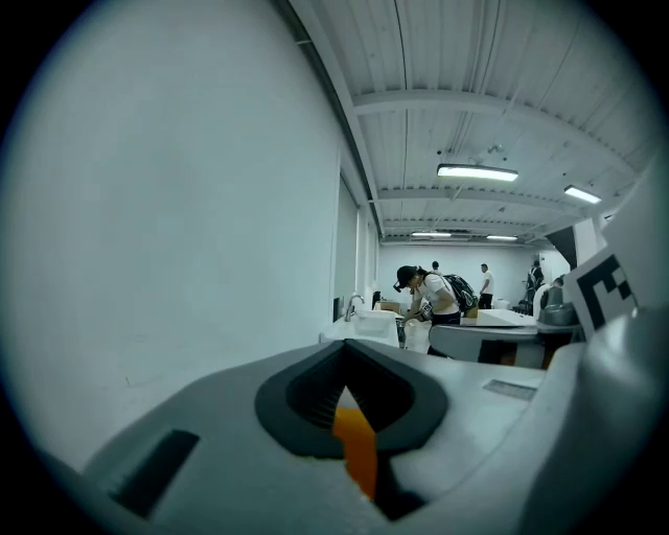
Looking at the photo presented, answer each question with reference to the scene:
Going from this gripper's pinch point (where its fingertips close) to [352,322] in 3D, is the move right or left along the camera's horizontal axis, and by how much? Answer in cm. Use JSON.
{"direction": "right", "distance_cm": 12.9}

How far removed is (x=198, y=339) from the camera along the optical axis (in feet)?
1.01

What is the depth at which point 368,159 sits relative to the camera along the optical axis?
1.72m

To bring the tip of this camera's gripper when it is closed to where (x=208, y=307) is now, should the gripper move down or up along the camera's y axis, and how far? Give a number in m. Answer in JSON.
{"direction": "down", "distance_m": 0.060}

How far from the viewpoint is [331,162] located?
3.770 feet

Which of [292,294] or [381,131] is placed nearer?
[292,294]

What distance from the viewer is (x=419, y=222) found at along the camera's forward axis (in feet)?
12.28

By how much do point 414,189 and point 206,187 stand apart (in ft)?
9.93

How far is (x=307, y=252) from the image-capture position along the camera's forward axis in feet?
2.79

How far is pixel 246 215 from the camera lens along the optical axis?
467 millimetres

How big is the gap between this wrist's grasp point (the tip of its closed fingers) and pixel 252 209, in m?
0.55

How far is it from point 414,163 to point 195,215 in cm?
252.5

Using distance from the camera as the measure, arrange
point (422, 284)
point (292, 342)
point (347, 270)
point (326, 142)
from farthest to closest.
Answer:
point (347, 270) > point (422, 284) > point (326, 142) > point (292, 342)

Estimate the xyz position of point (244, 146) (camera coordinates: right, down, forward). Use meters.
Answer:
(-0.319, -0.407, 0.415)

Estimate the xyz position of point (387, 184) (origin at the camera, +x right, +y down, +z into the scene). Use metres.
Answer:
(0.863, -1.425, 2.508)

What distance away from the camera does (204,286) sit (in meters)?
0.34

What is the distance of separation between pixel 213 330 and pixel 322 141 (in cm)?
127.7

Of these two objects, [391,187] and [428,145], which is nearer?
[428,145]

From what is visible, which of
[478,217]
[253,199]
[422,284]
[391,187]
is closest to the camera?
[253,199]

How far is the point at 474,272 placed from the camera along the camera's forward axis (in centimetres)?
362.5

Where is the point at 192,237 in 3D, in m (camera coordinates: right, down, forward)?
(-0.361, -0.071, 0.309)

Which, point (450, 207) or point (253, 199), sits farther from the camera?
point (450, 207)

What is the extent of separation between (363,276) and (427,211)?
225.8 centimetres

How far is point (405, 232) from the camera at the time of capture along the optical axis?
4069 mm

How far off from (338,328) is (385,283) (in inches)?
135.47

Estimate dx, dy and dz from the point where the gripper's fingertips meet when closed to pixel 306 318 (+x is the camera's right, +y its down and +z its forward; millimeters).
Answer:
(-179, 237, 730)

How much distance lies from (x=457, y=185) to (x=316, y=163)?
2.64 metres
